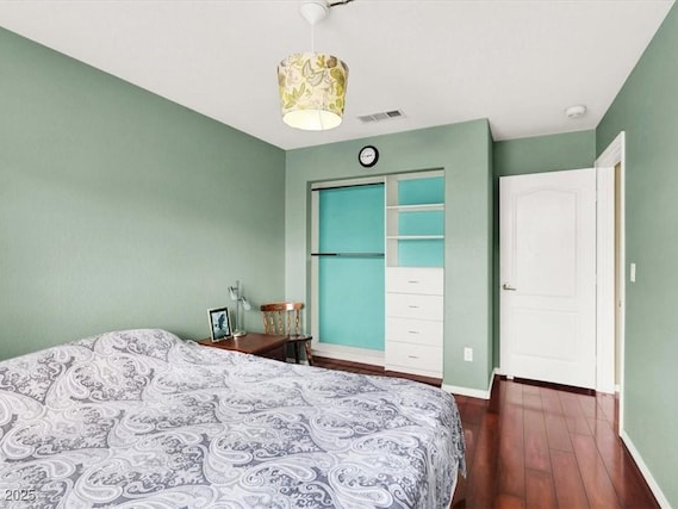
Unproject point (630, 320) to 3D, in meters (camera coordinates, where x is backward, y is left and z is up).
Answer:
(-2.28, -1.91, -0.43)

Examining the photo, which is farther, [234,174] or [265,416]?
[234,174]

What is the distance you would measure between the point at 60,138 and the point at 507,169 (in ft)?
12.5

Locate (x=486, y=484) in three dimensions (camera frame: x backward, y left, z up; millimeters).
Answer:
(-1956, -817, -1269)

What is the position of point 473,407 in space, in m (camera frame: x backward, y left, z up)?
(-2.99, -1.14, -1.29)

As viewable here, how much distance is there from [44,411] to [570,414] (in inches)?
134

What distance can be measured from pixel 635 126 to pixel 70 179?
357cm

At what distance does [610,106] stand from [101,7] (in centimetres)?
351

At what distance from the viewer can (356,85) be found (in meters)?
2.61

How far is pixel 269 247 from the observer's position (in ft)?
13.1

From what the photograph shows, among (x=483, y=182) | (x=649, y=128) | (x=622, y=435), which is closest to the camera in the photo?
(x=649, y=128)

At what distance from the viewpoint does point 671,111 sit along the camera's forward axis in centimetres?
172

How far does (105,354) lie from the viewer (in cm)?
206

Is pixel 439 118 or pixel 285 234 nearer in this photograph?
pixel 439 118

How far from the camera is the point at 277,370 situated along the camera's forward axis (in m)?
2.17

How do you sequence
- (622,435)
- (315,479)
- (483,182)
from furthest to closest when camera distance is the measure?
(483,182) > (622,435) > (315,479)

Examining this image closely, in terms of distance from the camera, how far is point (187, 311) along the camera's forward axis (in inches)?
119

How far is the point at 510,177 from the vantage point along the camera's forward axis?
3593 millimetres

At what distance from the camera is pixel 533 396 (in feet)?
10.4

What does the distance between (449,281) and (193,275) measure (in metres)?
2.29

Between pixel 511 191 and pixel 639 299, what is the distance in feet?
5.65

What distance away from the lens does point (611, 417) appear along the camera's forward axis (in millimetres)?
2734

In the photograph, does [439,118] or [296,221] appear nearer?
[439,118]
